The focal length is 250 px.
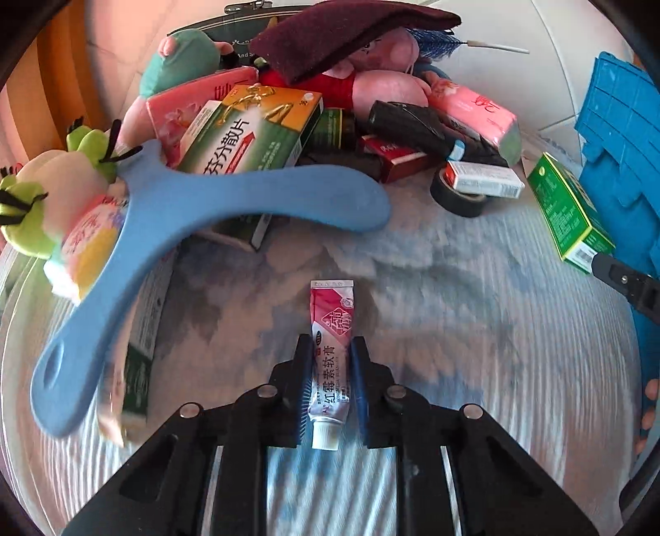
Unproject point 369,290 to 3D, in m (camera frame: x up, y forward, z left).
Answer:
(-0.007, 0.145, -0.024)

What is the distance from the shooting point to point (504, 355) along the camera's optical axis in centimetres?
12.2

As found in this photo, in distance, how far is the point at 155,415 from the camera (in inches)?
3.81

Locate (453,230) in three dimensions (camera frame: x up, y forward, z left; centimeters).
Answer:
(3.7, 17.6, -9.7)

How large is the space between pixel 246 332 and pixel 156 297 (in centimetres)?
5.7

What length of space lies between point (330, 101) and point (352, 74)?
37 millimetres

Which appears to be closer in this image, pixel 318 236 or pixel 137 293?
pixel 137 293

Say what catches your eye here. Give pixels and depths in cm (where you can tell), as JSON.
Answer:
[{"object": "black tape roll", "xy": [458, 198], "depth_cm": 17.8}, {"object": "striped tablecloth", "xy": [474, 351], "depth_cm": 12.4}, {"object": "small red-and-white ointment tube", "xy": [331, 354], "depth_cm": 11.4}, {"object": "green box", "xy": [571, 212]}]

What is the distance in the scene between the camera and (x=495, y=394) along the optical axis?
0.109m

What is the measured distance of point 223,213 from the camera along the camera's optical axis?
12.2 cm

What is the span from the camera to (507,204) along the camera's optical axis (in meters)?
0.205

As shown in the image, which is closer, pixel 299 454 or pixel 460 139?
pixel 299 454

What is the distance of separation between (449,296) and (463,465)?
0.368 ft

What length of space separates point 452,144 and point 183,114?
245 mm

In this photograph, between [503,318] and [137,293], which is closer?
[137,293]

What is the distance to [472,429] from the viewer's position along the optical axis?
0.054m

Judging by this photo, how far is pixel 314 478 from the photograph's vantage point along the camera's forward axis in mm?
89

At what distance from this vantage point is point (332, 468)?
0.092 metres
